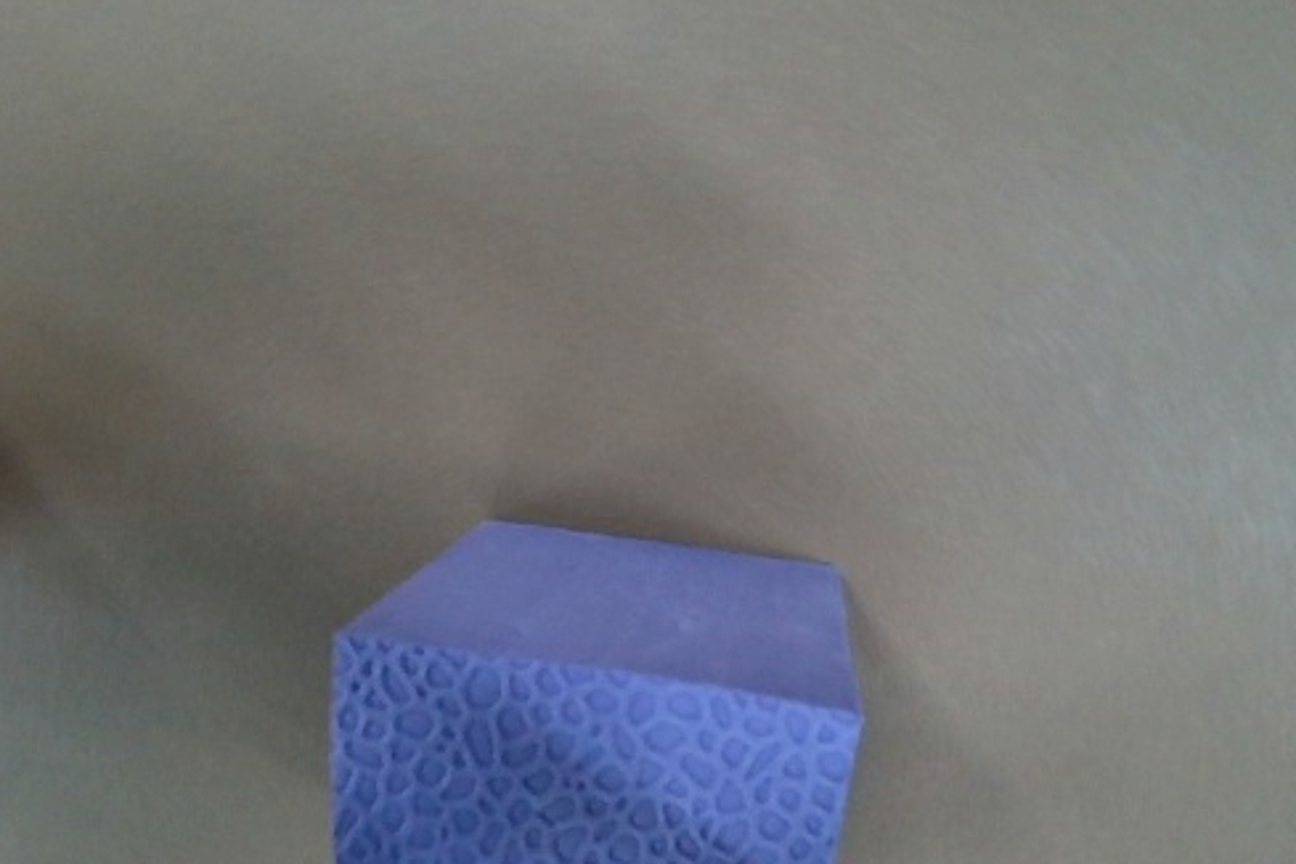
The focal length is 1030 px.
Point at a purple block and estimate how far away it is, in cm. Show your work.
Position in the image: (594, 735)
Endpoints: (335, 796), (831, 861)
Apparent size = √((831 − 335)² + (861 − 796)²) = 500 px
Physical size ≈ 5.7 cm
Distance = focal length × physical size ÷ apparent size = 1030 × 5.7 ÷ 500 = 11.7 cm
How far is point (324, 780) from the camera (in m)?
0.190
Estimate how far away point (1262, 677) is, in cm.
16.4
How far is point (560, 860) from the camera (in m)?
0.116
